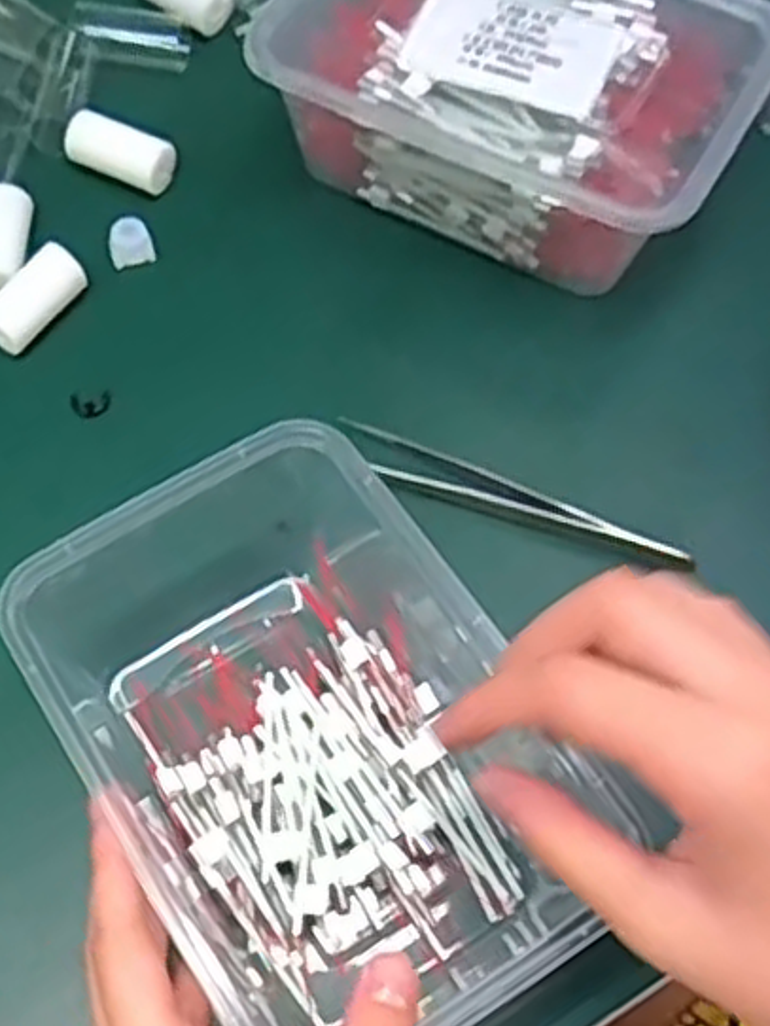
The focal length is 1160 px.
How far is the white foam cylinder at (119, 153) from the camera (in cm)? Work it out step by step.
Edge pixels: (65, 129), (174, 175)
Physical size ≈ 4.8 cm
Apparent size = sqrt((174 - 65)^2 + (175 - 129)^2) = 118 px
Distance from the camera = focal length * physical size / apparent size = 1160 * 4.8 / 118 = 47.2 cm
